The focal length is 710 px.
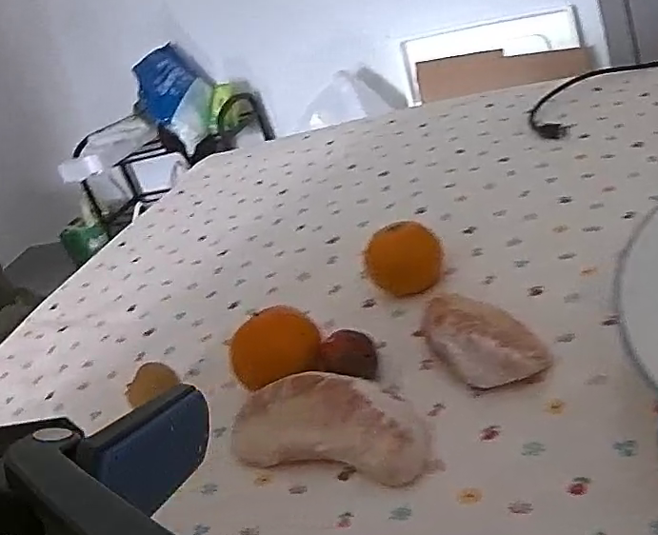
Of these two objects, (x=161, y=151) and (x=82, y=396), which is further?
(x=161, y=151)

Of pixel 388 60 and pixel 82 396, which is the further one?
pixel 388 60

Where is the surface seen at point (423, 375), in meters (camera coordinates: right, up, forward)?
(0.039, -0.046, 0.299)

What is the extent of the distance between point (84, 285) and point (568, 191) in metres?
0.359

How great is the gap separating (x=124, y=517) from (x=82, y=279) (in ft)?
1.630

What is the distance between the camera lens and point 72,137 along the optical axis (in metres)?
2.433

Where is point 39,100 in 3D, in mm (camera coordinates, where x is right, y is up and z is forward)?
(-1072, 585, 2399)

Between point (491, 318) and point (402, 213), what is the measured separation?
0.507 ft

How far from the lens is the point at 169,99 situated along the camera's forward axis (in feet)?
6.298

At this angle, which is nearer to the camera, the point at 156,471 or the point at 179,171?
the point at 156,471

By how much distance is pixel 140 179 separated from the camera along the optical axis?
2.428m

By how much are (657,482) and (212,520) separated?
6.56 inches

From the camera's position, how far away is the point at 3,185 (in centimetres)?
271.2

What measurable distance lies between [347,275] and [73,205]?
242.8cm

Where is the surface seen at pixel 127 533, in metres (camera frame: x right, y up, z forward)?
(-0.022, -0.028, 0.070)

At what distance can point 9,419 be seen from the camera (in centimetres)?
39.0

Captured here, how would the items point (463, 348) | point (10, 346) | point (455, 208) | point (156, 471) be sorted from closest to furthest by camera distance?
1. point (156, 471)
2. point (463, 348)
3. point (455, 208)
4. point (10, 346)

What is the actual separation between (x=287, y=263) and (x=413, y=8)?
149.7cm

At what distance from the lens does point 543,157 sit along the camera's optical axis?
0.437 m

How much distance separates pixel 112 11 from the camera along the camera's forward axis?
209.2 centimetres

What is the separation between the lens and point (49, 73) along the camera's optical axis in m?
2.317

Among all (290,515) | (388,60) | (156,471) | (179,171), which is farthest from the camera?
(179,171)

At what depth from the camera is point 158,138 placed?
2.078 m
